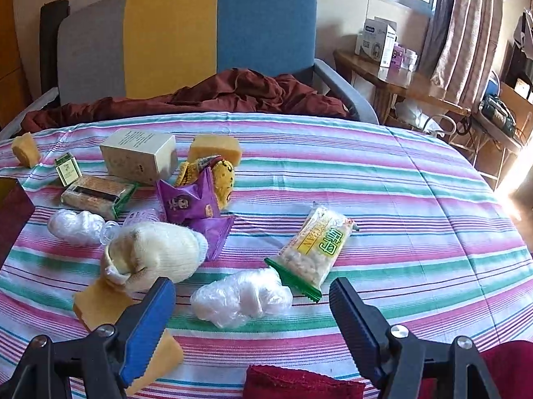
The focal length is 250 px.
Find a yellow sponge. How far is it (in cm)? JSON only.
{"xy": [226, 147], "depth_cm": 29.9}
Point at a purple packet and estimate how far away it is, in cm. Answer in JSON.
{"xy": [187, 202], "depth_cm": 22.9}
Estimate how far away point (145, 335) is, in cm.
7.7
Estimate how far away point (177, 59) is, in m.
0.794
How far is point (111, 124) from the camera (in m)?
0.425
